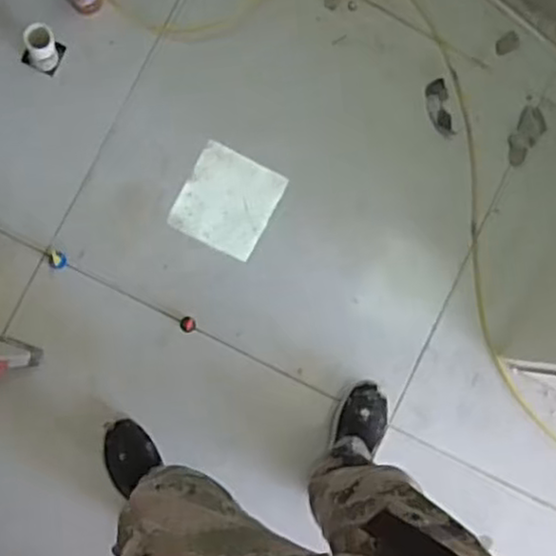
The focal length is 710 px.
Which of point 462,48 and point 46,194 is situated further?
point 462,48

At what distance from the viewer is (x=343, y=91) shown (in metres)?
1.557

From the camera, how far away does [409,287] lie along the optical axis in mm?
1548

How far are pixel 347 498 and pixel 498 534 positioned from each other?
0.697 metres

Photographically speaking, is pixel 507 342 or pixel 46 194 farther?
pixel 507 342

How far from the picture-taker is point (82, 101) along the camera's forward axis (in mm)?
1463

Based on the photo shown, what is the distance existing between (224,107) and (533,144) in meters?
0.690

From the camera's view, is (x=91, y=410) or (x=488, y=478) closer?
(x=91, y=410)

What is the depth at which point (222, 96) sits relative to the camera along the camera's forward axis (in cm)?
149.8

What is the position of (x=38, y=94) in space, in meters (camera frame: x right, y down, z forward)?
(-0.493, -0.376, 1.446)

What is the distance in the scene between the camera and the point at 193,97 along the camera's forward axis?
1484 mm

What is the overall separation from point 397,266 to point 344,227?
0.142 metres

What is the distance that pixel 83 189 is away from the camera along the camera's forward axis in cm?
143.4

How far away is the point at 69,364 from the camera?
137.5 centimetres

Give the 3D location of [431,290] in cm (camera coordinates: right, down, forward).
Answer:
(32.7, 2.8, 155.3)

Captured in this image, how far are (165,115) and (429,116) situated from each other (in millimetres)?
568

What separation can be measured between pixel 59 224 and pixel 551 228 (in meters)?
1.090

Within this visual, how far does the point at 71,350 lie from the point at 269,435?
1.427 ft

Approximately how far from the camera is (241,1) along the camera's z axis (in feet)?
4.957

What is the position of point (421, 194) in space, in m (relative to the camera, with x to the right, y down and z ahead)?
(0.307, -0.179, 1.571)

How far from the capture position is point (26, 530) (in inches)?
52.88
